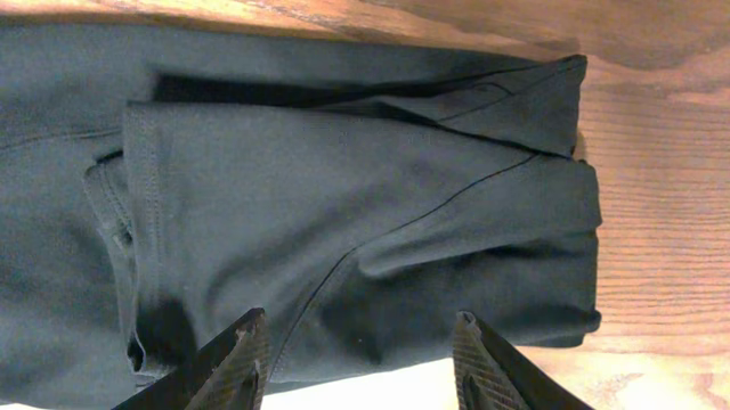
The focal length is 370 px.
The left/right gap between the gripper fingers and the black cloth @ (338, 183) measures 11 millimeters to the left.
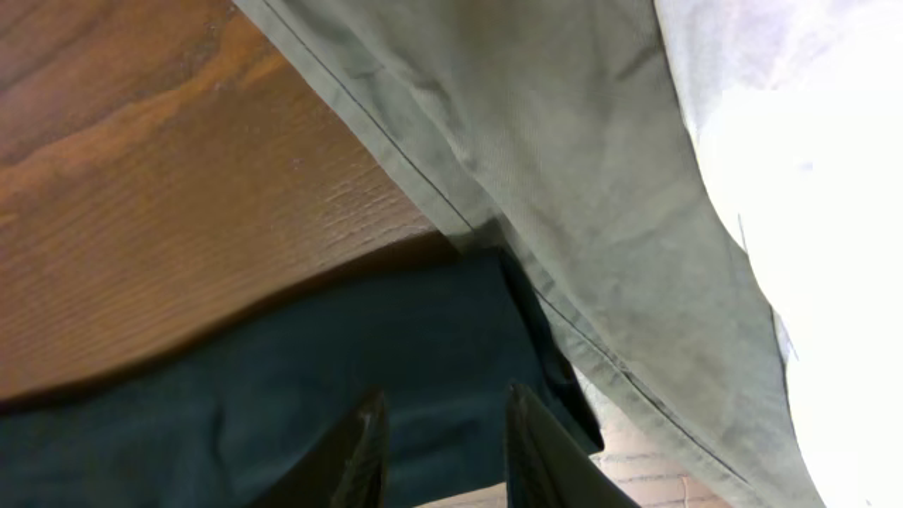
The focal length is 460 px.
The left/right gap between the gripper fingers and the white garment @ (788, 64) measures 109 millimeters to the right.
